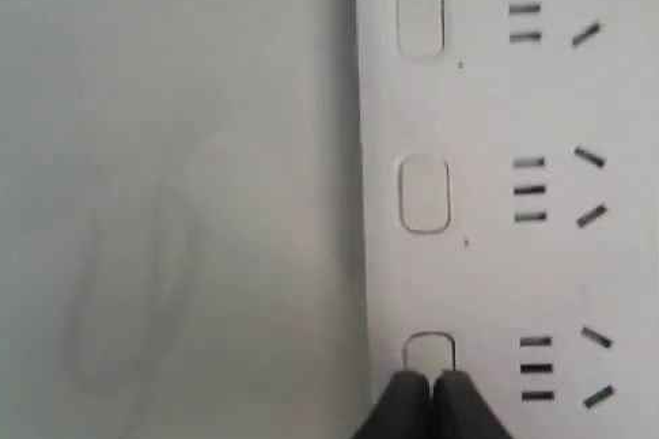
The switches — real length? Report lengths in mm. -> It comes to about 18 millimeters.
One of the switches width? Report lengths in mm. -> About 12 millimeters.
